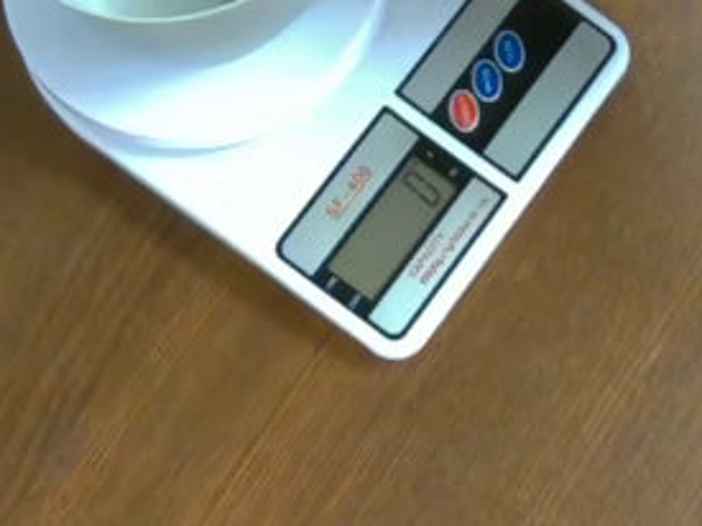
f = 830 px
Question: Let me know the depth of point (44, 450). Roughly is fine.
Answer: The z-distance from the camera to point (44, 450) is 31 cm.

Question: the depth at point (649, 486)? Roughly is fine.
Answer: The distance between the lens and point (649, 486) is 28 cm.

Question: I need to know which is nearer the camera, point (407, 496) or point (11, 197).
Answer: Of point (407, 496) and point (11, 197), the one in front from the camera's view is point (407, 496).

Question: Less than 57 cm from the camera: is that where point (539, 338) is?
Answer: Yes.

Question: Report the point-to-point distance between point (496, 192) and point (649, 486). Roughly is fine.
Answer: As the crow flies, point (496, 192) to point (649, 486) is 12 cm.

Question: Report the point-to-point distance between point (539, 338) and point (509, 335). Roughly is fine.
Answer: A straight line from point (539, 338) to point (509, 335) would be 1 cm long.

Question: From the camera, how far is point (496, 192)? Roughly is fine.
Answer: Relative to the camera, point (496, 192) sits at a depth of 30 cm.

